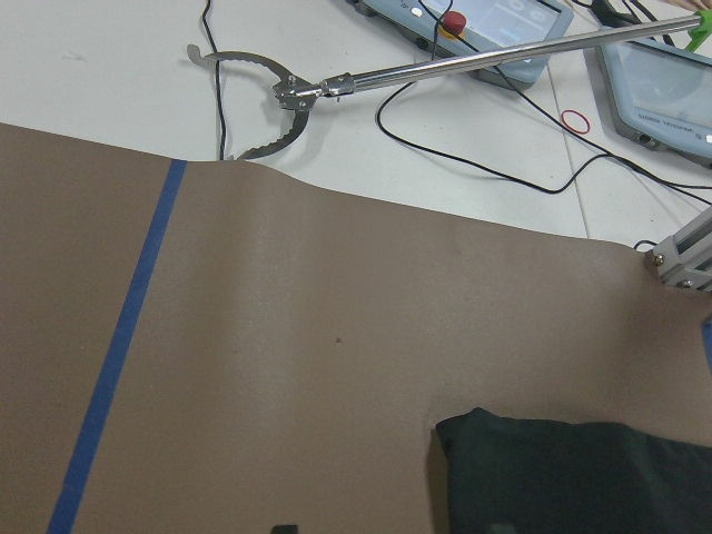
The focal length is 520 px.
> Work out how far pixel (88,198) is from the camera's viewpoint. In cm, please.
32.4 centimeters
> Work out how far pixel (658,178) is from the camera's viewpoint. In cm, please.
65.1 centimeters
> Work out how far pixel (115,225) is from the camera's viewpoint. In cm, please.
31.9 centimeters
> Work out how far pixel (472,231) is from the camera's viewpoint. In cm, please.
38.5 centimeters
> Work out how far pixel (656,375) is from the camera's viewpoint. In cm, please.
35.7 centimeters
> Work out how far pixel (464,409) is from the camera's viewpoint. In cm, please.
31.1 centimeters
